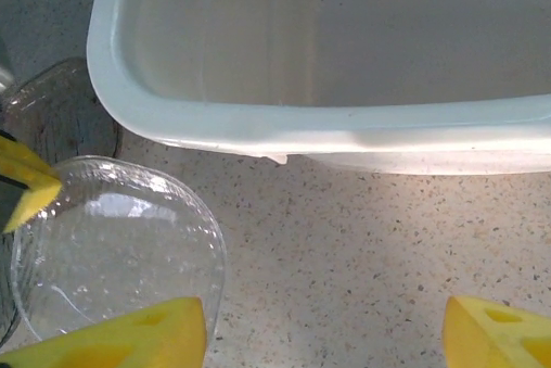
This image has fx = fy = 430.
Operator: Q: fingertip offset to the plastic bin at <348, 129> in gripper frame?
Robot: 0.7 centimeters to the right / 3.0 centimeters up / 3.7 centimeters forward
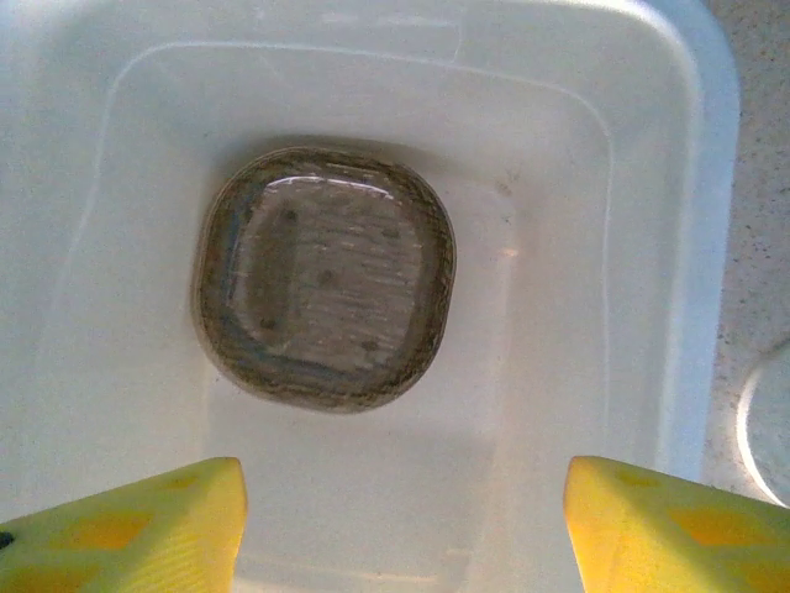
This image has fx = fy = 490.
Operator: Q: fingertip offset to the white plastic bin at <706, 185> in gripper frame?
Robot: 9.8 centimeters to the right / 3.8 centimeters up / 8.6 centimeters forward
